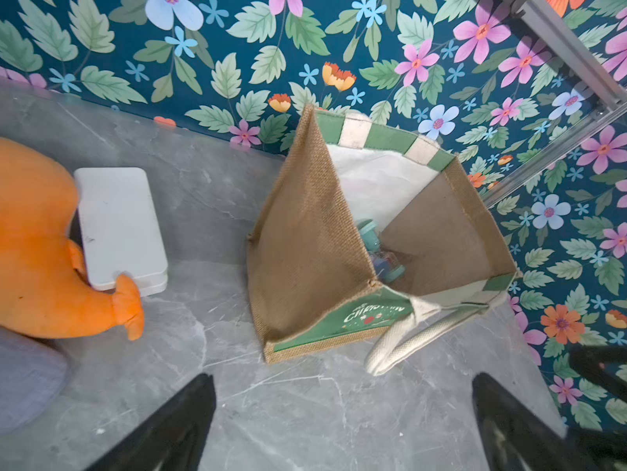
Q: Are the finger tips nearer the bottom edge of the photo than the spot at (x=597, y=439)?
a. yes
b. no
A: b
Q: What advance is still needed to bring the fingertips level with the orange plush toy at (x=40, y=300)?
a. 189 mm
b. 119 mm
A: b
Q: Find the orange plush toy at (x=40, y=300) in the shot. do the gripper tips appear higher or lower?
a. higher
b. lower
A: b
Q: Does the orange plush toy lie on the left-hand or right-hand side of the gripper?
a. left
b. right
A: a
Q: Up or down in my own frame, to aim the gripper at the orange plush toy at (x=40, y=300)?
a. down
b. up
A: a
